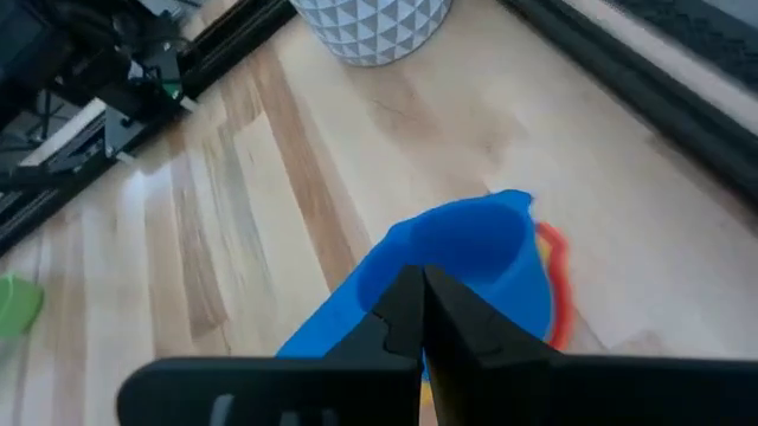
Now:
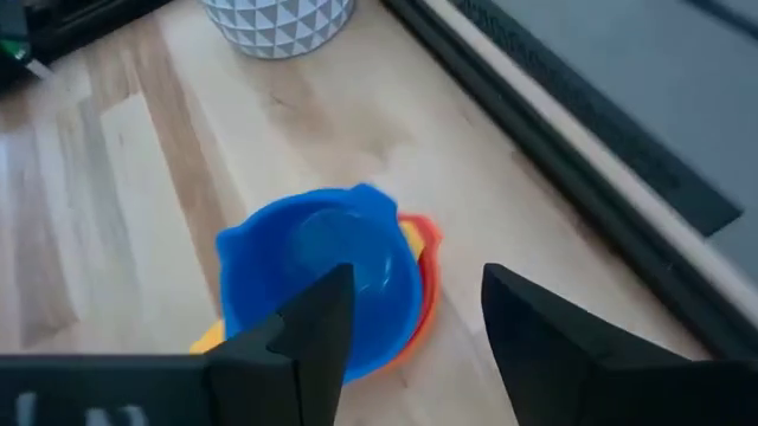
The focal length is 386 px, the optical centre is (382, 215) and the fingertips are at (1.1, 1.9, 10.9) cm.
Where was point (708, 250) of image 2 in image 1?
out of view
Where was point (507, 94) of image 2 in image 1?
[635, 64]
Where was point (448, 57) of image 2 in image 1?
[561, 35]
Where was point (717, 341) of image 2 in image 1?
out of view
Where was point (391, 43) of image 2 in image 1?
[497, 31]
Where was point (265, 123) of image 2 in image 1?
[374, 130]
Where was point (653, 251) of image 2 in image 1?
out of view
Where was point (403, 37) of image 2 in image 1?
[510, 22]
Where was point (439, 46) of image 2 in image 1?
[550, 25]
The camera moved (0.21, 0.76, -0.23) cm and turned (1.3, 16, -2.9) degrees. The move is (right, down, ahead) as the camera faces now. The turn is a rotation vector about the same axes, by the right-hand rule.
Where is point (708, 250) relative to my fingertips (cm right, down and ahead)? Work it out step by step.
In image 1: out of view, so can't triangulate
Estimated depth ≈ 20.7 cm
Right of the camera ≈ 17.8 cm
Down from the camera ≈ 1.9 cm
Offset = (right, down, depth) - fingertips = (17.8, 1.9, 20.7) - (1.1, 1.9, 10.9) = (16.7, 0.0, 9.8) cm
Is that point where the fingertips would close? no
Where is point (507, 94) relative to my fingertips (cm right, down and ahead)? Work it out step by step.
In image 1: (635, 64)
Lens distortion: small
With the camera's turn undone = (635, 64) rotated by (-1.3, -16, 2.9) degrees = (506, 101)
Disparity in y = 101 - 94 = 7 px, too small to triangulate
Estimated depth ≈ 25.8 cm
Right of the camera ≈ 8.5 cm
Down from the camera ≈ -8.2 cm
Offset = (right, down, depth) - fingertips = (8.5, -8.2, 25.8) - (1.1, 1.9, 10.9) = (7.4, -10.1, 14.9) cm
Is that point where the fingertips would close? no
